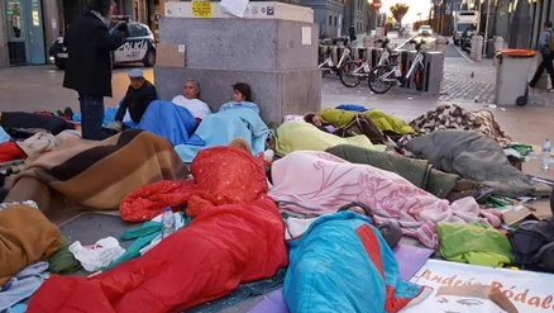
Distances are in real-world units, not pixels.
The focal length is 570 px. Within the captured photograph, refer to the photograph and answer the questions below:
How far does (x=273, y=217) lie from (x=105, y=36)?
323cm

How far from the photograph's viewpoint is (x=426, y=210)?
4253mm

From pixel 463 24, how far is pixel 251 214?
166 ft

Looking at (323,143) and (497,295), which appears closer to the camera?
(497,295)

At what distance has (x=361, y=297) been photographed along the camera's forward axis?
2571 millimetres

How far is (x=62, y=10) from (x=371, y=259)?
20740 millimetres

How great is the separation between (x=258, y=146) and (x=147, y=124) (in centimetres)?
128

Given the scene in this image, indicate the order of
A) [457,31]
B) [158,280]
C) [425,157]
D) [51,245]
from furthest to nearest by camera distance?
[457,31], [425,157], [51,245], [158,280]

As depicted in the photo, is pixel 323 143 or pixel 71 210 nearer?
pixel 71 210

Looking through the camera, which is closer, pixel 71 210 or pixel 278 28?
pixel 71 210

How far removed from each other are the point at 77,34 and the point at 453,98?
8956 millimetres

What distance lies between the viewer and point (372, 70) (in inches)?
544

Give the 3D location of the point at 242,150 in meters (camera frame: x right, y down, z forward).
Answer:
(-0.30, -0.05, 4.94)

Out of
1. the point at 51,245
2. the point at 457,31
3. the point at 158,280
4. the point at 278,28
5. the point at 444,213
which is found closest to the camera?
the point at 158,280

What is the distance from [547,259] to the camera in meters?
3.31

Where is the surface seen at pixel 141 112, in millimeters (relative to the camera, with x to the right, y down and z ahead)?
(-1687, -548, 7157)

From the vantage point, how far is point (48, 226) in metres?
3.50

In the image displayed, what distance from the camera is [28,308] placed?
8.87 feet

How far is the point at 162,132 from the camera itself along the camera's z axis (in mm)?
6386

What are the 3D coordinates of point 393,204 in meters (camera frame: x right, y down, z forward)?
(0.91, 0.37, 4.35)

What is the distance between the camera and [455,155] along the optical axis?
215 inches

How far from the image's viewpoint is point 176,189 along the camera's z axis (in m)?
4.60

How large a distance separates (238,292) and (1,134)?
14.3 ft
